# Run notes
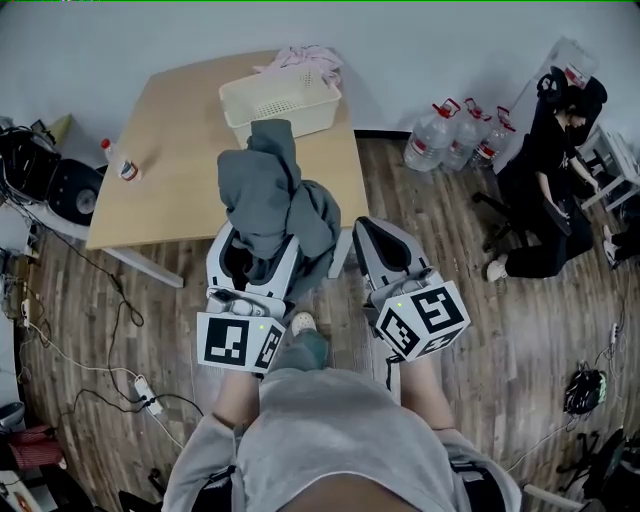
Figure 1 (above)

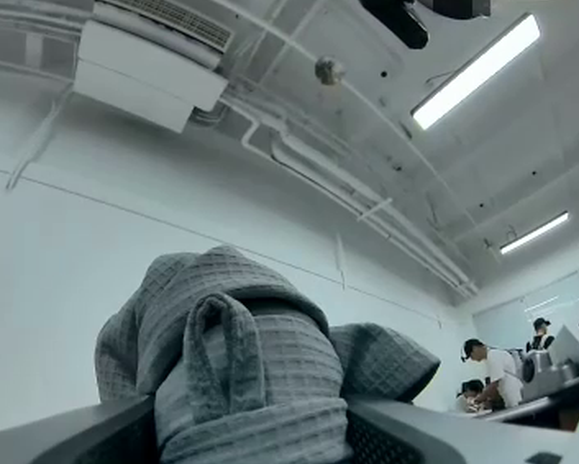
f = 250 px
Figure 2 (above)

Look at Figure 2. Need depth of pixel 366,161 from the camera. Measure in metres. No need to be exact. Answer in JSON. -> {"estimate_m": 2.6}
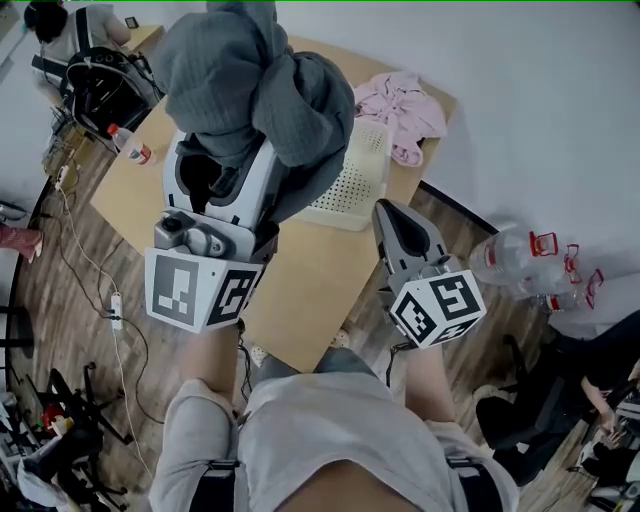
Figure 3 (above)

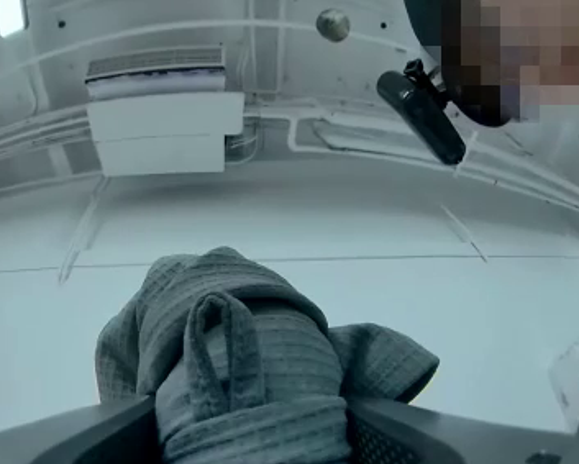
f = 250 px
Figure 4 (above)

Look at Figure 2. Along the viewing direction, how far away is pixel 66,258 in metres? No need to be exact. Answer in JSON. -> {"estimate_m": 1.0}
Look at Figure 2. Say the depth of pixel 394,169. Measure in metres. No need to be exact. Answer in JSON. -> {"estimate_m": 3.4}
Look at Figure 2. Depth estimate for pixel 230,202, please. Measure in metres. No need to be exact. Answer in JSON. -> {"estimate_m": 2.0}
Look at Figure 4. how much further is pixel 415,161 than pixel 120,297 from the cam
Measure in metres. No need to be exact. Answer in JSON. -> {"estimate_m": 0.9}
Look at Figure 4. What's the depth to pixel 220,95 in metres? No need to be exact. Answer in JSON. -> {"estimate_m": 1.4}
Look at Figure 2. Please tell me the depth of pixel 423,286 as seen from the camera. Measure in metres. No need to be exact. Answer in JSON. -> {"estimate_m": 3.9}
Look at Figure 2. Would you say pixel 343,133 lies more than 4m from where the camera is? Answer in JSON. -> {"estimate": false}
